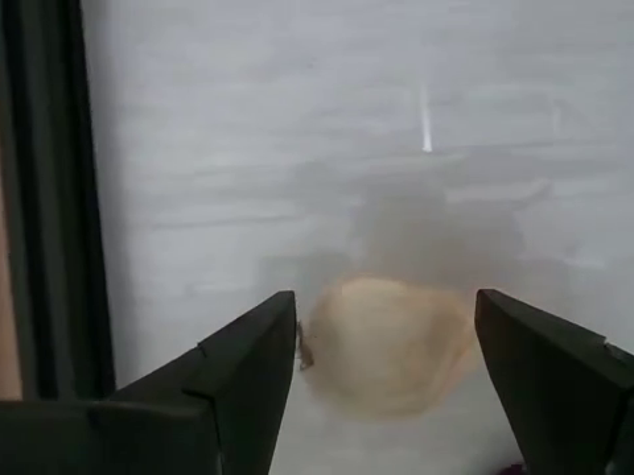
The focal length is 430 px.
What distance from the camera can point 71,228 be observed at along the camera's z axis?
14.8 centimetres

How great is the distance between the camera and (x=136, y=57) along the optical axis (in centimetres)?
15.1

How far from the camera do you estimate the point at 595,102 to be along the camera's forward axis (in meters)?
0.123

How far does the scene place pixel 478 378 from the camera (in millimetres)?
132

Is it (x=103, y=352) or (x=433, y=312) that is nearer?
(x=433, y=312)

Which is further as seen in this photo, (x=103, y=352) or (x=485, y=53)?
(x=103, y=352)

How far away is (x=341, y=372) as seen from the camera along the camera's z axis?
0.137 m

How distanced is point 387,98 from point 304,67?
29mm

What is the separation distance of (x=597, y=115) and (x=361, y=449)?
12.9 cm

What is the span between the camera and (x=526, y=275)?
0.128m

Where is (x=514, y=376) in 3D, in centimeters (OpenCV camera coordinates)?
(4.1, 2.9, 8.5)

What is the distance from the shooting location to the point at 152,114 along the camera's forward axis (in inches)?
5.91

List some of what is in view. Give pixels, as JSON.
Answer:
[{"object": "beige garlic bulb", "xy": [385, 346]}]

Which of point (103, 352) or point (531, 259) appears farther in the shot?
point (103, 352)

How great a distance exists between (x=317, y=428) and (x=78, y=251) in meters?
0.100

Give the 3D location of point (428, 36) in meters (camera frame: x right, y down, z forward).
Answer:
(0.035, -0.063, 0.132)

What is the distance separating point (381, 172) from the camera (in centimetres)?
13.6
